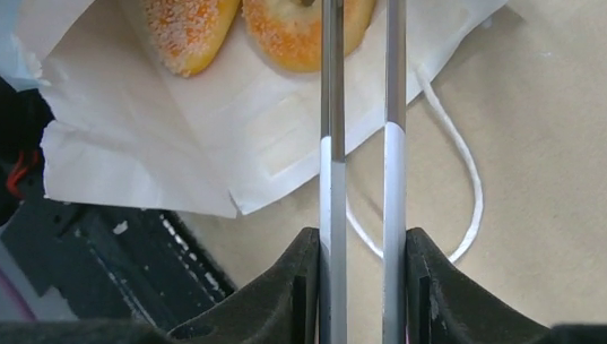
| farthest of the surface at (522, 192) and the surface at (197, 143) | surface at (197, 143) |
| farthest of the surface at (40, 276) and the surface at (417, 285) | surface at (40, 276) |
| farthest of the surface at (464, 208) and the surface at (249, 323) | surface at (464, 208) |
